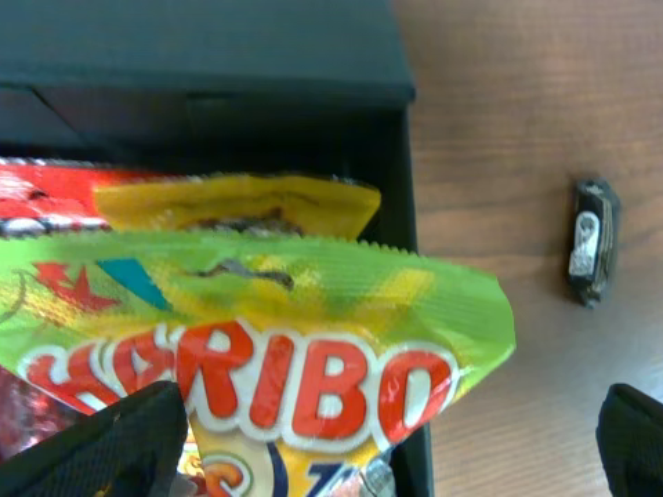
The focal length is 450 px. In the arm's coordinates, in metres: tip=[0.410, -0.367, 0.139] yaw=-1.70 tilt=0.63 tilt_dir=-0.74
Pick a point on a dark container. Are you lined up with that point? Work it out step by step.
Dark container: at (162, 84)
Where the gripper would land if it went straight down: (278, 326)
Gap right in the image ≈ -0.050 m
Gap up in the image ≈ 0.086 m
Image right, in the arm's axes = (cos(yaw), sin(yaw)) = (cos(-1.70), sin(-1.70)) = (-0.129, -0.992)
Image up, in the arm's axes = (-sin(yaw), cos(yaw)) = (0.992, -0.129)
Move = gap right * image right + gap up * image up = -0.050 * (-0.129, -0.992) + 0.086 * (0.992, -0.129) = (0.092, 0.039) m
Goal = tip + move = (0.410, -0.367) + (0.092, 0.039) = (0.502, -0.328) m
Distance to move = sqrt(0.092^2 + 0.039^2) = 0.100 m
Lined up (within 0.02 m)? 0.100 >= 0.02, so no
